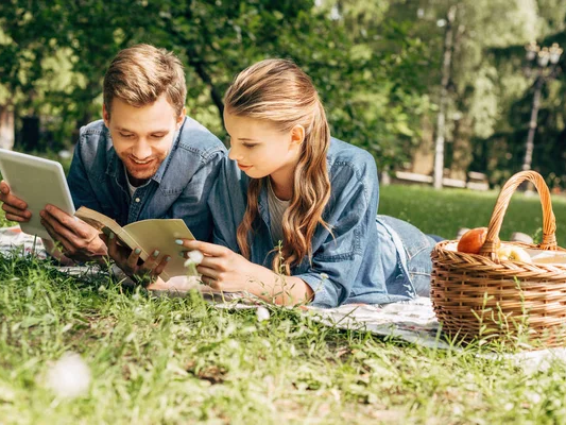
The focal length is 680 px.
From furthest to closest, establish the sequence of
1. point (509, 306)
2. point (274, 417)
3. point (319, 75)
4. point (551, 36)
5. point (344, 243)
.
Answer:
1. point (551, 36)
2. point (319, 75)
3. point (344, 243)
4. point (509, 306)
5. point (274, 417)

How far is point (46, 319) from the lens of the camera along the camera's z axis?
2.23 m

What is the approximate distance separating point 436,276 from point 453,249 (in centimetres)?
26

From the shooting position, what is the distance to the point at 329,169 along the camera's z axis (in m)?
3.34

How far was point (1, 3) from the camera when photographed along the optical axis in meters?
9.44

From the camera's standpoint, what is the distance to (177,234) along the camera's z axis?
9.91 ft

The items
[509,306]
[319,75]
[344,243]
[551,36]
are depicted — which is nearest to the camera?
[509,306]

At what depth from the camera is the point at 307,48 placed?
764cm

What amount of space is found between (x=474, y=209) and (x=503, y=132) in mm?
14033

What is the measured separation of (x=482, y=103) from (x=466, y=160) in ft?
19.5

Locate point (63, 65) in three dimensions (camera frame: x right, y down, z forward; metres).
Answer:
(-5.64, -3.77, 17.23)

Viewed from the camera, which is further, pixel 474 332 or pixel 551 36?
pixel 551 36

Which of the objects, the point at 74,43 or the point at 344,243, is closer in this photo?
the point at 344,243

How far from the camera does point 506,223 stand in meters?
8.73

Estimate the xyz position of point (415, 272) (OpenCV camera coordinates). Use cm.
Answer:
(76, 34, 387)

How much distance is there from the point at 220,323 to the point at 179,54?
4.65m

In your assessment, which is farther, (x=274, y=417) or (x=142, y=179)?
(x=142, y=179)

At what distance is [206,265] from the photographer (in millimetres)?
2985

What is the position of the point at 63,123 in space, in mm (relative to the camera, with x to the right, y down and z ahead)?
(-2942, -1187, 8987)

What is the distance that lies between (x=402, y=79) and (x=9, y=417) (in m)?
7.26

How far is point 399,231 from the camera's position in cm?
391

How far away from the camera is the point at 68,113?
8421 millimetres

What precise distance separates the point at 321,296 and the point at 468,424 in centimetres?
118
